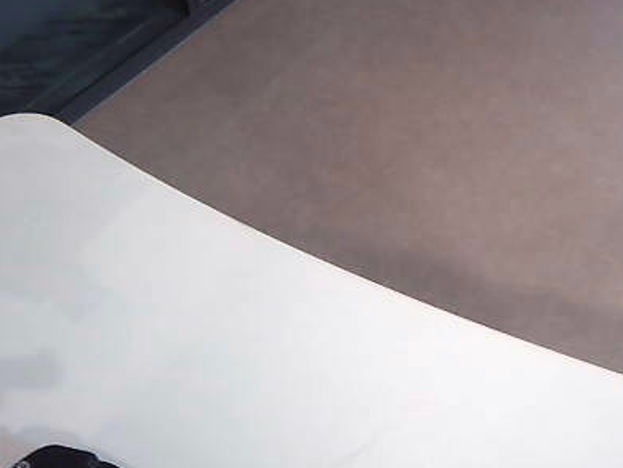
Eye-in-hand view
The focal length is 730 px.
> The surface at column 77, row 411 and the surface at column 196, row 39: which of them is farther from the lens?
the surface at column 196, row 39
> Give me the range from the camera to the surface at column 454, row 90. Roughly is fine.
about 1.9 metres
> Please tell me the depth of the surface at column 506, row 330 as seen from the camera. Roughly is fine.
about 1.4 metres
